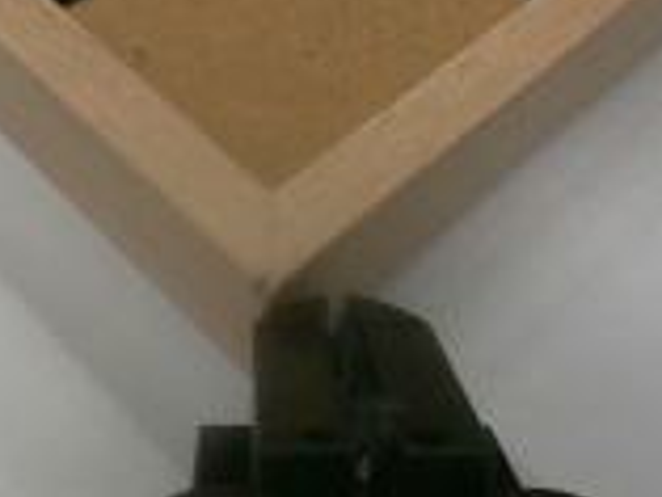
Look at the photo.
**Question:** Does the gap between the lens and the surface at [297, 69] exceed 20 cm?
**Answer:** No

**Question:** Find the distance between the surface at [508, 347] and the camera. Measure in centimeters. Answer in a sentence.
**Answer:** From where the picture was taken, the surface at [508, 347] is about 13.0 cm away.

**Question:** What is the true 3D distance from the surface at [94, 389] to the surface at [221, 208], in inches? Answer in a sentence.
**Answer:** The surface at [221, 208] lies at a distance from the surface at [94, 389] of about 1.6 in.

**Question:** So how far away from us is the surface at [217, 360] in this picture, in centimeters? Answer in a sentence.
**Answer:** From where the picture was taken, the surface at [217, 360] is about 12.3 cm away.

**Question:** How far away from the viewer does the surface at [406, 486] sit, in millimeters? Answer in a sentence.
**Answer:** The surface at [406, 486] lies at roughly 71 mm from the camera.

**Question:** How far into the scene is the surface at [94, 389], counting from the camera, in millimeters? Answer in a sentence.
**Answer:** The distance from the camera to the surface at [94, 389] is 119 mm.

